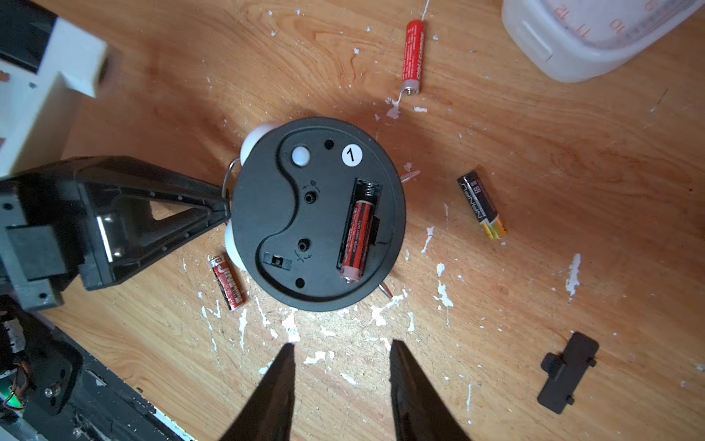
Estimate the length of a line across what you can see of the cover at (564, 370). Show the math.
Actual size ≈ 5.8 cm
Endpoints: (543, 406), (585, 335)
Apparent size = √((585 − 543)² + (406 − 335)²) = 82 px
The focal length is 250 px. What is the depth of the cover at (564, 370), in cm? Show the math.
Distance = focal length × actual size / apparent size = 250 × 5.8 / 82 = 17.7 cm
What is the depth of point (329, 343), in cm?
21.6
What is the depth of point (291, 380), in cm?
8.5
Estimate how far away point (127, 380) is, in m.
0.262
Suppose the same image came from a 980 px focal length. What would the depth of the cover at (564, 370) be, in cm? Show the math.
Distance = focal length × actual size / apparent size = 980 × 5.8 / 82 = 69.3 cm
